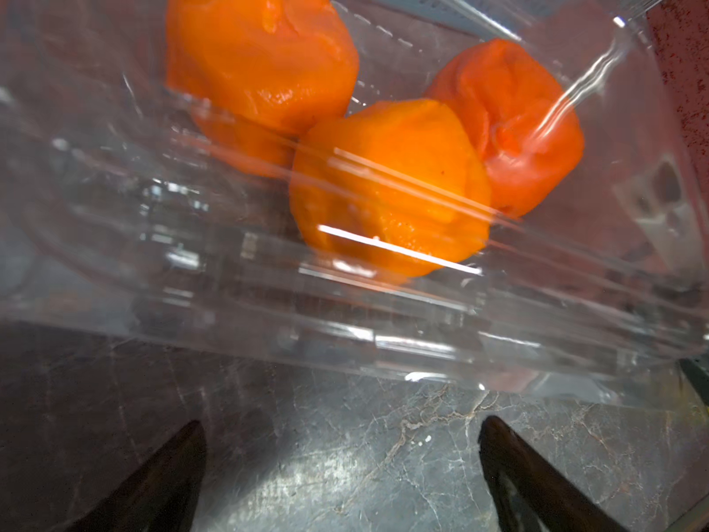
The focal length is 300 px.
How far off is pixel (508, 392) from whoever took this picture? 20.6 centimeters
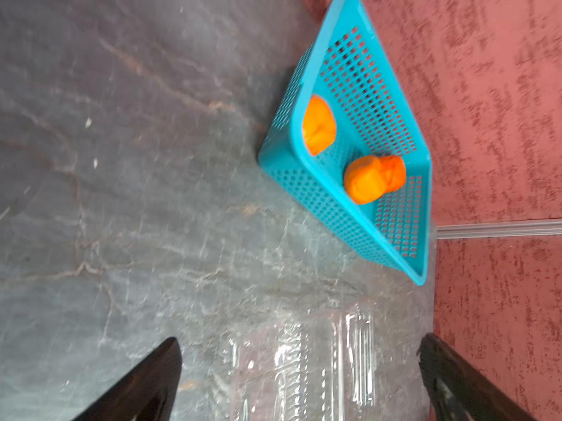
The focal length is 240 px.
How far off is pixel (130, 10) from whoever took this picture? 22.7 centimeters
